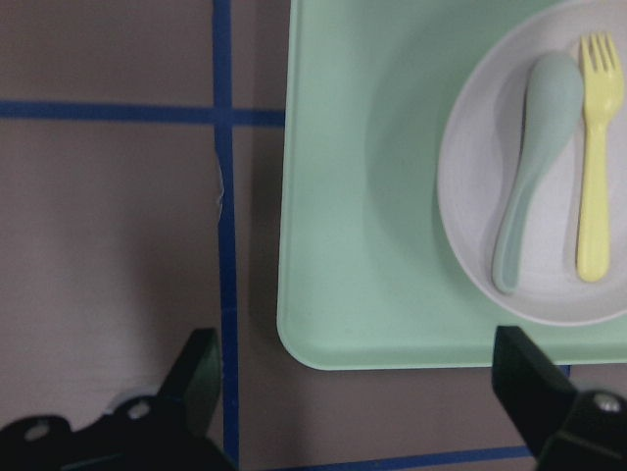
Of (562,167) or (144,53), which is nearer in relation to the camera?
(144,53)

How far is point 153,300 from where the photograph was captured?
276 mm

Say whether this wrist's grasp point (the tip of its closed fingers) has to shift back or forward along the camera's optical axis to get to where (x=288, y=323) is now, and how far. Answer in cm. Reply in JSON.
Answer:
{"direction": "forward", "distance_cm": 13.2}

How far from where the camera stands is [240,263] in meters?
0.280

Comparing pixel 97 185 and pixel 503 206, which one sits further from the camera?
pixel 503 206

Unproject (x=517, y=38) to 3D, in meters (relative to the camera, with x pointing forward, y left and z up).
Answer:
(0.241, -0.104, 0.103)

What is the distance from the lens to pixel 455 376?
322 millimetres

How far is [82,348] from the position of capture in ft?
0.904

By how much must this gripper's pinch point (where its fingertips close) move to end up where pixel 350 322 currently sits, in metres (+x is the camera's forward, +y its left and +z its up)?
(0.138, -0.007, -0.019)

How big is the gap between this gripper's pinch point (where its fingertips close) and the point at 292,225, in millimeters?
129

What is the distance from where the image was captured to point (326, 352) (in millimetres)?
297

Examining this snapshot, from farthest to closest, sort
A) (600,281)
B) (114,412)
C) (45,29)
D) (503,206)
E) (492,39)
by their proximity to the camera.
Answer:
(600,281), (503,206), (492,39), (45,29), (114,412)

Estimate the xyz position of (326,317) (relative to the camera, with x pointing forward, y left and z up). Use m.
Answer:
(0.294, -0.003, -0.054)

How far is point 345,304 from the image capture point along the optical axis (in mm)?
294

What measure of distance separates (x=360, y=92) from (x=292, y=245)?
99mm

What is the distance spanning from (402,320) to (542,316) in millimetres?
94

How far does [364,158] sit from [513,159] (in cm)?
9.2

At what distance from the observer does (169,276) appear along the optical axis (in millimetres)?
275

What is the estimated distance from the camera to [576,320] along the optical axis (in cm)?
30.5

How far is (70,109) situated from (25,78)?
1.00 inches

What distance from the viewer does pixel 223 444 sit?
0.997 feet

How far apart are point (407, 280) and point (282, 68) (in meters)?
0.151

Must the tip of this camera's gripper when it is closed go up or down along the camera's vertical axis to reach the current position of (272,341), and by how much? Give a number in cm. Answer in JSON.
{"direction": "down", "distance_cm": 3.1}

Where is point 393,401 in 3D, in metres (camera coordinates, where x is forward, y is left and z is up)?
(0.318, -0.050, -0.117)

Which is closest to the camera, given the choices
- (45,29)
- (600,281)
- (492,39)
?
(45,29)

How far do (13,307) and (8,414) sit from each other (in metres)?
0.069

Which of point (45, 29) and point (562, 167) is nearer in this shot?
point (45, 29)
